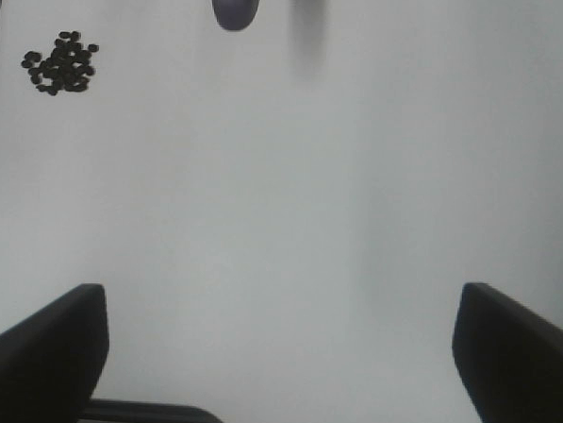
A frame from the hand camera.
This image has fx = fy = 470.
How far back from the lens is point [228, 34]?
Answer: Depth: 423 millimeters.
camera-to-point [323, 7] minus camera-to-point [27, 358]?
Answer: Something like 331 millimeters.
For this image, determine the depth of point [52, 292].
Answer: Roughly 416 millimeters.
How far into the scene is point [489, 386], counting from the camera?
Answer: That's 106 millimeters.
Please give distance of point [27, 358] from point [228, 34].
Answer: Around 385 millimeters, point to point.
